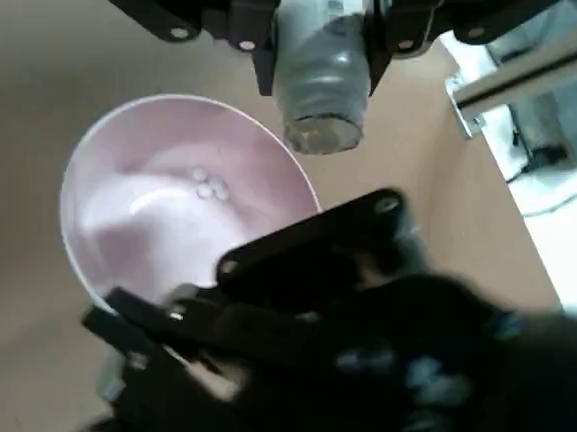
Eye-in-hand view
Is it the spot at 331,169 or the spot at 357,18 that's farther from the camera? the spot at 331,169
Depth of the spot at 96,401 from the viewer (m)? 0.277 m
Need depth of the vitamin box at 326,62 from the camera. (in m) 0.114 m
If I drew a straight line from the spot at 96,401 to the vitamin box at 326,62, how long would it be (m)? 0.281 m
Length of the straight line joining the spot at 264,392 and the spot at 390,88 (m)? 0.411 m
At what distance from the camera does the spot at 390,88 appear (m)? 0.434 m
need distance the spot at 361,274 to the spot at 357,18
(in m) 0.081 m
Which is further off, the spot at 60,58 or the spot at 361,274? the spot at 60,58
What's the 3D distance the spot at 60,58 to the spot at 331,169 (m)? 0.246 m
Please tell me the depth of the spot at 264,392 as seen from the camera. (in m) 0.087 m
